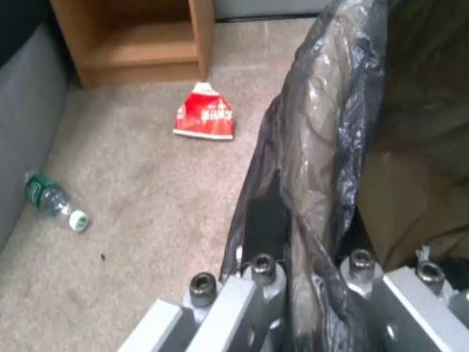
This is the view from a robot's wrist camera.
What's the minimum gripper opening that fits around the red-and-white packet? (Unit: cm)
approx. 14.6 cm
Where along the depth axis is the red-and-white packet, counting from the camera? (Unit: cm)
approx. 84.8 cm
